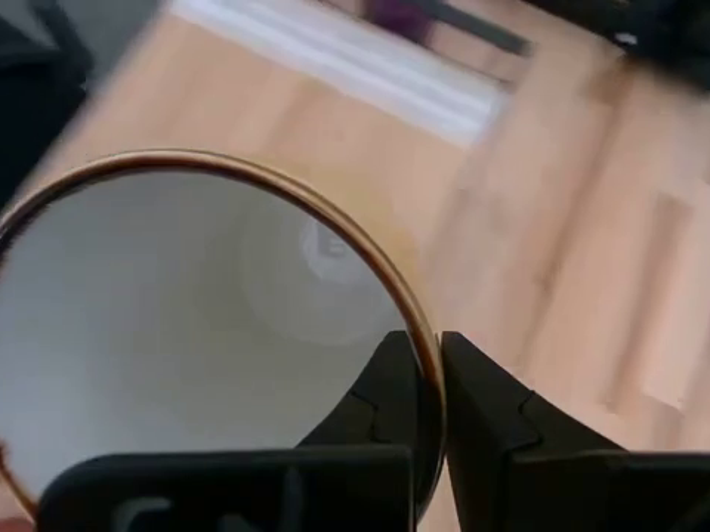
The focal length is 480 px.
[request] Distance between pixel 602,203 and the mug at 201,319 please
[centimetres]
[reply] 38.1
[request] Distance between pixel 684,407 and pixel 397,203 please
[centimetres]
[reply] 30.9
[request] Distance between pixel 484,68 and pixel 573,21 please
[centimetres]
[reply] 10.9
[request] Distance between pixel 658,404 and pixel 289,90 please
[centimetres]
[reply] 36.6
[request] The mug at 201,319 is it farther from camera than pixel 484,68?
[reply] Nope.
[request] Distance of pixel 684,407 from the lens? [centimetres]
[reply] 36.7
